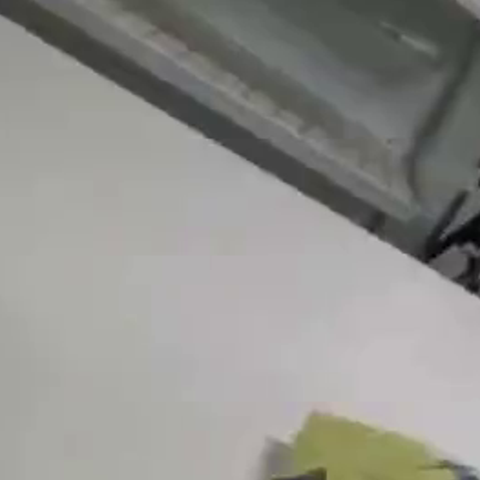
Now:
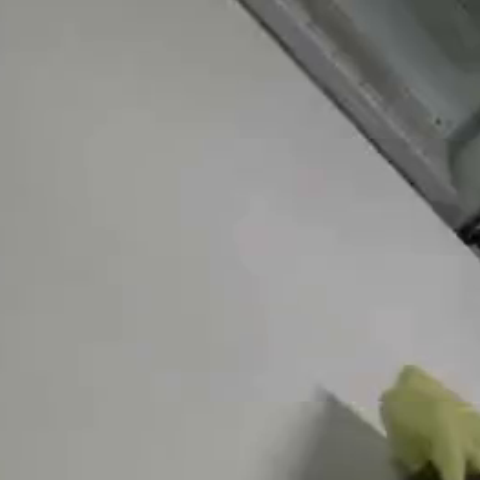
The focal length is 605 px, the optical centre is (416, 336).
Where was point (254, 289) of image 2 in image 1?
[225, 369]
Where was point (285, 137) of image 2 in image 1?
[231, 222]
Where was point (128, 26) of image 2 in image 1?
[74, 175]
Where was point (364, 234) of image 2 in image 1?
[320, 286]
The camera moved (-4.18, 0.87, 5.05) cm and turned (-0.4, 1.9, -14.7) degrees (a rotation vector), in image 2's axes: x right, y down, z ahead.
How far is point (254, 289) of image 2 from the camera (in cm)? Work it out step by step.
In image 1: (225, 369)
Lens distortion: small
With the camera's turn undone = (225, 369) rotated by (0.4, -1.9, 14.7) degrees = (201, 312)
Parallax in x = 201 − 254 = -53 px
Pixels from centre = 201 − 416 = -215 px
Depth = (focal length × move right − pixels from centre × move ahead) / parallax = (605 × (-4.18) − (-215) × 5.05) / (-53) = (-2528.9 − (-1085.75)) / (-53) = -1443.15 / (-53) = 27.2 cm
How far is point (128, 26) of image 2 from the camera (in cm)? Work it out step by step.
In image 1: (74, 175)
Lens distortion: small
With the camera's turn undone = (74, 175) rotated by (0.4, -1.9, 14.7) degrees = (101, 82)
Parallax in y = 82 − 26 = 56 px
Pixels from centre = 82 − 336 = -254 px
Depth = (focal length × move down − pixels from centre × move ahead) / parallax = (605 × 0.87 − (-254) × 5.05) / 56 = (526.35 − (-1282.7)) / 56 = 1809.05 / 56 = 32.3 cm
